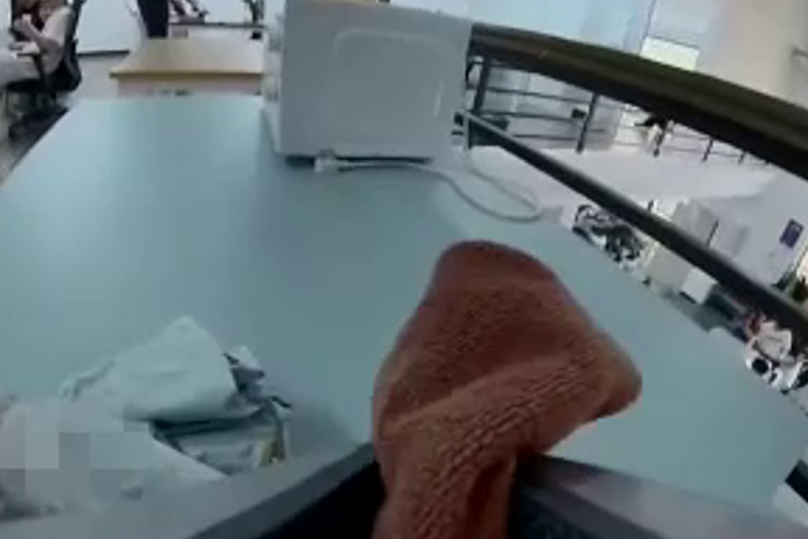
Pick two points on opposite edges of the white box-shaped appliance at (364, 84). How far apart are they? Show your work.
Real span ≈ 22.8 cm
Endpoints: (359, 155), (370, 4)
Span in pixels = √((370 − 359)² + (155 − 4)²) = 151 px
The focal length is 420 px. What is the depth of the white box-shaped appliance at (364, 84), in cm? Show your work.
Depth = focal length × real span / span in pixels = 420 × 22.8 / 151 = 63.4 cm
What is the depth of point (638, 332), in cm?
42.4
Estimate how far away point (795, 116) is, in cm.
39.2
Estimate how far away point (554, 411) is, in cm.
8.7
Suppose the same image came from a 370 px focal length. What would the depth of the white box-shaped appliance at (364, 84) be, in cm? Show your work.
Depth = focal length × real span / span in pixels = 370 × 22.8 / 151 = 55.9 cm
